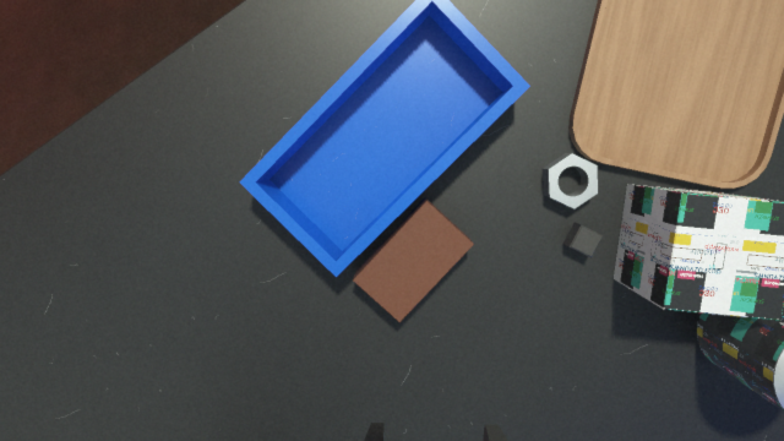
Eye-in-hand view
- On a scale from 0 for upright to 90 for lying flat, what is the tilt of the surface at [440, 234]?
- 90 deg
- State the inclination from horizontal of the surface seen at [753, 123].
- 0 deg
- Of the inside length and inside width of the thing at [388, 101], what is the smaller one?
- 8.5 centimetres
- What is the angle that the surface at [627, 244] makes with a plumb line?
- 0 deg
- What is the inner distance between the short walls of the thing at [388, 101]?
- 18.5 centimetres
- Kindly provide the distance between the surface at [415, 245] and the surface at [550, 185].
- 11.9 centimetres
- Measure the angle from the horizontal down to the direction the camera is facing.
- 83 deg
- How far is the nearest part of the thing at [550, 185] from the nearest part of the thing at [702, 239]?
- 3.0 centimetres
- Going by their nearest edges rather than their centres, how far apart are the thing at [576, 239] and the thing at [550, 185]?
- 1.4 centimetres
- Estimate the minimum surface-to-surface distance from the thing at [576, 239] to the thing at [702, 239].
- 2.0 centimetres
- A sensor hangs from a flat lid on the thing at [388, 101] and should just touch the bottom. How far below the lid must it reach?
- 4.5 centimetres
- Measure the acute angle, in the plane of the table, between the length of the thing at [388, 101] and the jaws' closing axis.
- 46 deg
